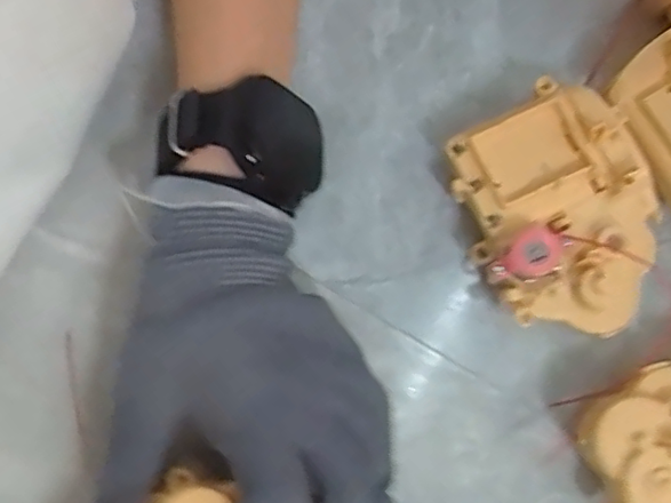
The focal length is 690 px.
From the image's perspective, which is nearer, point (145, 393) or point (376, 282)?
point (145, 393)

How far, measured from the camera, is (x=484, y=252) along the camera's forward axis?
0.285 m

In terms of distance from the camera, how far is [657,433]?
0.251 metres

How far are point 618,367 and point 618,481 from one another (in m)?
0.050

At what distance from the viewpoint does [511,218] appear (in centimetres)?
27.7

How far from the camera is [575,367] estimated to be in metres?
0.287

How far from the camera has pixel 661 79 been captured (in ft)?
0.919

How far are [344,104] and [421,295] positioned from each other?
9.2 cm

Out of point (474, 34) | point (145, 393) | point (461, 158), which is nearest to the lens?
point (145, 393)

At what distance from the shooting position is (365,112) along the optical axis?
309 millimetres

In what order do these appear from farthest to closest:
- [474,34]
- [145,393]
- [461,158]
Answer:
[474,34]
[461,158]
[145,393]

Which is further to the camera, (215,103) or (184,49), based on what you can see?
(184,49)

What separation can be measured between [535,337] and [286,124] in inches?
5.43

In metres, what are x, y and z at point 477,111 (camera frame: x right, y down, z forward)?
(0.063, -0.062, 0.305)

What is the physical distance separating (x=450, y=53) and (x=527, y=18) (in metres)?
0.042

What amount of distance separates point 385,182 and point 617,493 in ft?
0.512

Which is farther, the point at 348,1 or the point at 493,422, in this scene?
the point at 348,1

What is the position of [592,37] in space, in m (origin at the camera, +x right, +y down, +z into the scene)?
(0.122, -0.102, 0.322)

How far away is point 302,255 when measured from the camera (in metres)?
0.302

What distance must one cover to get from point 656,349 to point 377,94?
6.44 inches

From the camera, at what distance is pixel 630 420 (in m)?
0.253

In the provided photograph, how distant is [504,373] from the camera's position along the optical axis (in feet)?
0.952

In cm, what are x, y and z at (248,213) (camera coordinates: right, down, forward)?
(-3.2, -1.4, 25.8)
